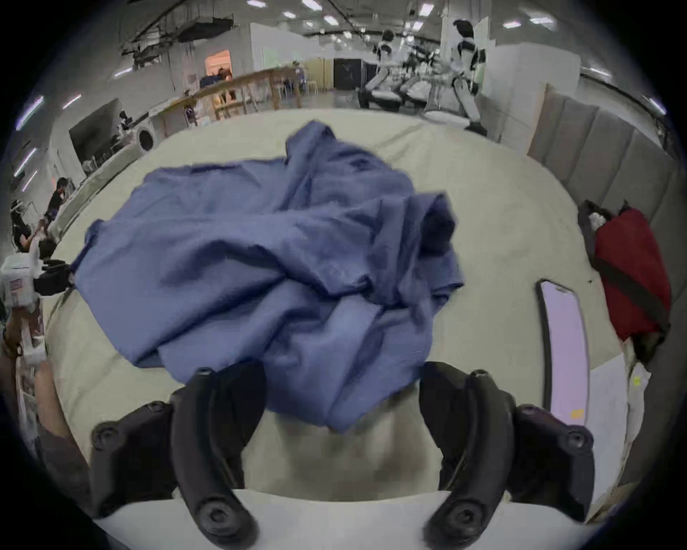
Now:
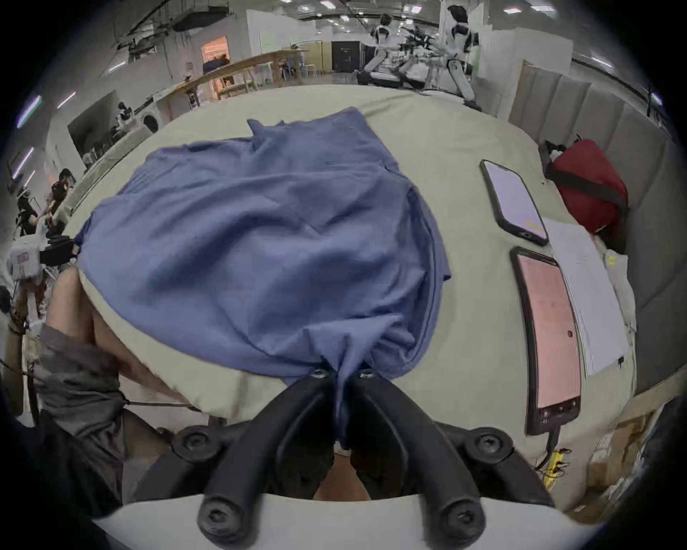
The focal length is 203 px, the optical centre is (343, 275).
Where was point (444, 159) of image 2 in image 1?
[495, 306]
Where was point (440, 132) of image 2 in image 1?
[480, 212]
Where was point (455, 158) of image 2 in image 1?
[508, 291]
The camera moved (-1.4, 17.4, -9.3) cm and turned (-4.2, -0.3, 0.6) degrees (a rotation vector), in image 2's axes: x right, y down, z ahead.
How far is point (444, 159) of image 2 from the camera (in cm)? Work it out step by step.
Same point in image 1: (495, 306)
Lens distortion: too large to triangulate
Estimated depth: about 23.0 cm
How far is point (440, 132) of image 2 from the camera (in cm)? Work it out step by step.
Same point in image 1: (480, 212)
Lens distortion: too large to triangulate
Estimated depth: about 29.2 cm
